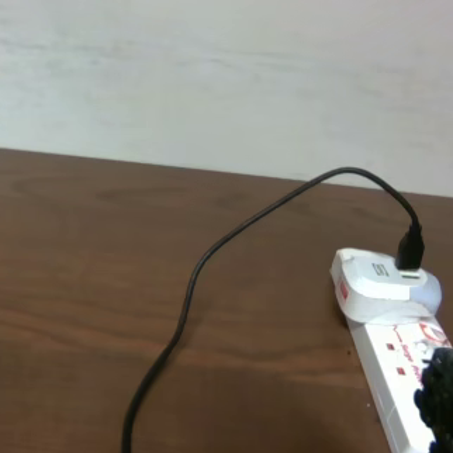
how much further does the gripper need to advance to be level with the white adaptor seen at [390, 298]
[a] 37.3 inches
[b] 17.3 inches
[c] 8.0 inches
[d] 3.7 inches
c
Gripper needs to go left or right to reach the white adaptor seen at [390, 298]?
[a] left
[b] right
b
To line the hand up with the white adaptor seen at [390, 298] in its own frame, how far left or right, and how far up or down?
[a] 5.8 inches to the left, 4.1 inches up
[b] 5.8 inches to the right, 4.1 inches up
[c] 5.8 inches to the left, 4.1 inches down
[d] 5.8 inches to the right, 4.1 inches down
d
